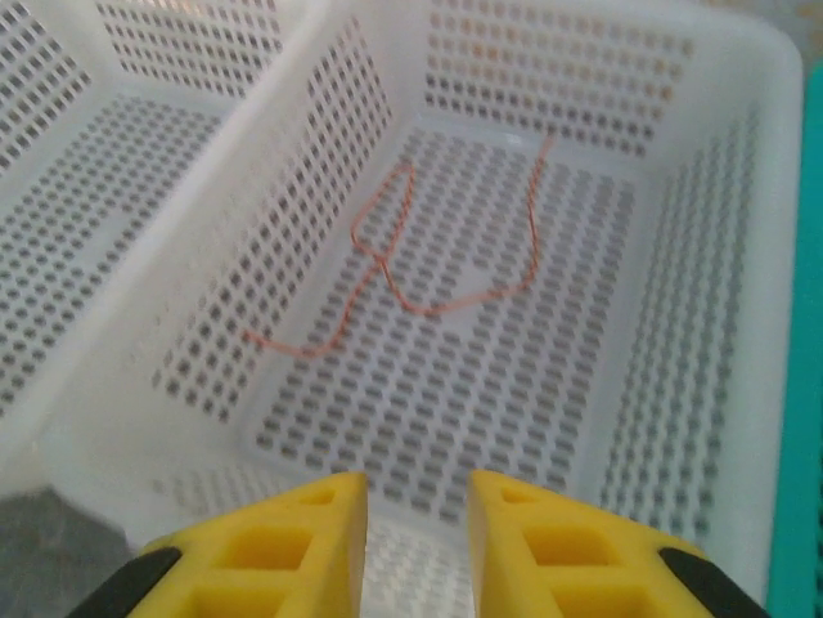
Measured against the claw, the teal basket at [795, 582] lies right.
The approach depth from the fingertips to the teal basket at [795, 582] is about 35 mm.
Moving straight along its axis, the tool tip reaches the level of the white basket at [621, 385] after 163 mm.
The arm's lateral step to align the jaws with the white basket at [621, 385] is 114 mm to the right.
